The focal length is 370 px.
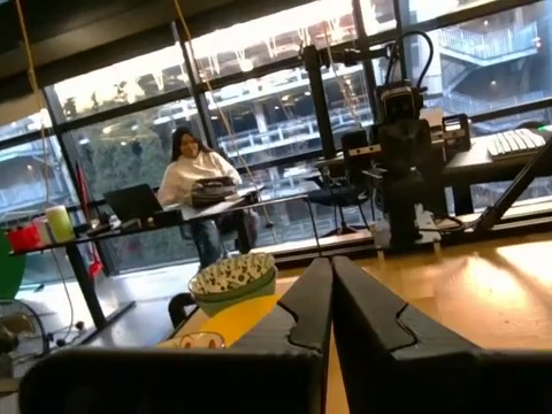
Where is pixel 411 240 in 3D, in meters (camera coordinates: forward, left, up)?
(0.697, -0.259, -0.065)

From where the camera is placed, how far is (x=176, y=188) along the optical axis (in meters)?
2.490

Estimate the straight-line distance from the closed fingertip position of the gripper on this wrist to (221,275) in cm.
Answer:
46.0

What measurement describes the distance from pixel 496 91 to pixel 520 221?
8.846 feet

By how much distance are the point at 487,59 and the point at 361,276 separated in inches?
132.70

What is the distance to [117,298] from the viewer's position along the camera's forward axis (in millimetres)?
3208

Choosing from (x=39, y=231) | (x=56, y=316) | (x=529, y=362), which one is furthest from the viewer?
(x=56, y=316)

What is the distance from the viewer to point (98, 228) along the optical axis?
7.708 ft

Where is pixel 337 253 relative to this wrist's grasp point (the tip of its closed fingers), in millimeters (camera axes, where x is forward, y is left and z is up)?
(643, -109, -75)

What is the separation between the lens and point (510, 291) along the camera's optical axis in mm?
481

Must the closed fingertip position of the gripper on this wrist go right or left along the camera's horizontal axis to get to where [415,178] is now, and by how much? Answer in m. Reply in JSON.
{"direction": "right", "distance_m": 0.238}

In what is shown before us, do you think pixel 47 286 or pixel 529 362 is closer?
pixel 529 362

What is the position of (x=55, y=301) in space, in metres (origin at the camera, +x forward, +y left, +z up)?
(3.287, 1.894, -0.819)

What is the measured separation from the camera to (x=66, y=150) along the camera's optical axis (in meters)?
3.513

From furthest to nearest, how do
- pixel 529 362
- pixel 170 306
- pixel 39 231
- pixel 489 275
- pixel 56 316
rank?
pixel 56 316 > pixel 39 231 > pixel 170 306 > pixel 489 275 > pixel 529 362

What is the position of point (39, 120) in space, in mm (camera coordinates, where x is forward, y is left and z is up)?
(3411, 2095, 771)

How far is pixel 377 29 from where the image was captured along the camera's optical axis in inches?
113.04

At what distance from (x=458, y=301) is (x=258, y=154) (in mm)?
2910

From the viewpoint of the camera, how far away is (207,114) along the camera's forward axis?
329.0 cm

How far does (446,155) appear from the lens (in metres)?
0.548

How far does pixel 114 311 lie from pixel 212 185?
4.583 ft

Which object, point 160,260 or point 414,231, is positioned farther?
point 160,260

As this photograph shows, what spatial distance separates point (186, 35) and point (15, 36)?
1420 millimetres

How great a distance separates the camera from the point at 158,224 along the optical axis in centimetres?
209.1

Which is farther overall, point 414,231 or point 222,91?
point 222,91

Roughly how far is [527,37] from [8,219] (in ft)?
15.784

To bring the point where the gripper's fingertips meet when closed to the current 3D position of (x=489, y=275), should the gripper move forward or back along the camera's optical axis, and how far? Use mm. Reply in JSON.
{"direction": "forward", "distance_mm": 431}
